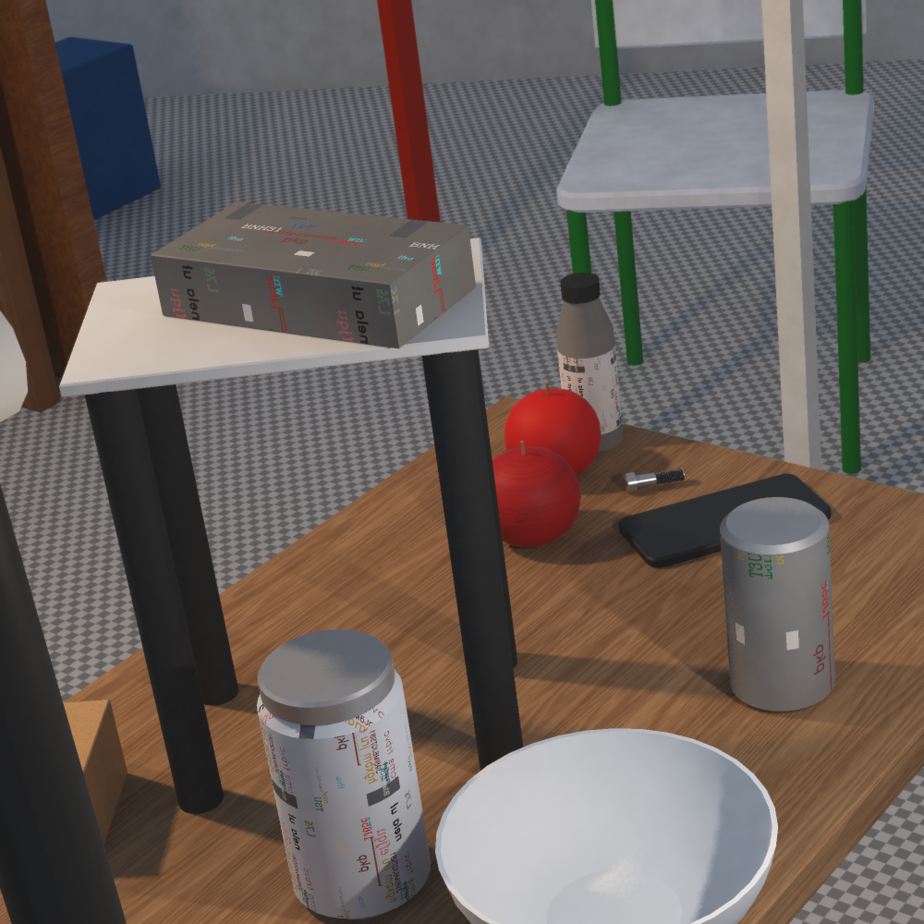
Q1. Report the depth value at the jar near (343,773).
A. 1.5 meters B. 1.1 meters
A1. B. 1.1 meters

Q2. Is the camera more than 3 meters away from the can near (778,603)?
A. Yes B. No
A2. B. No

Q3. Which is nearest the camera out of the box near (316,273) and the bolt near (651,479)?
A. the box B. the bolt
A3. A. the box

